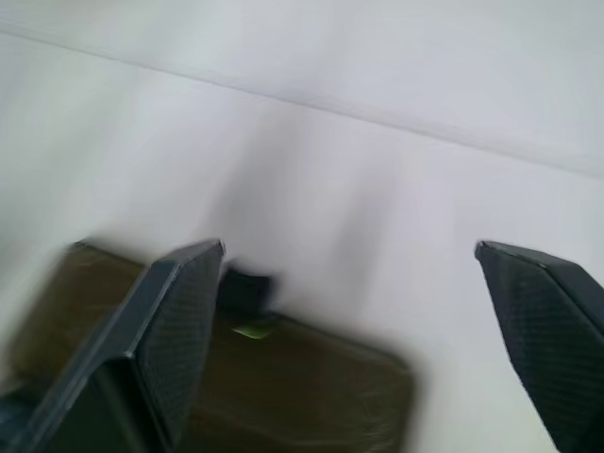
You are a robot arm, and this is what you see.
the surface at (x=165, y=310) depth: 6.5 cm
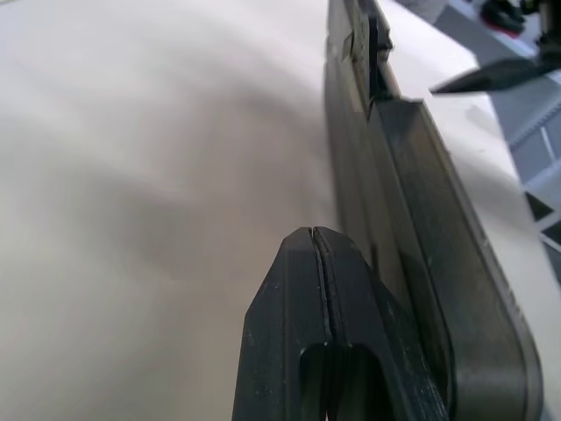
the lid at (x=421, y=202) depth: 8.2 cm
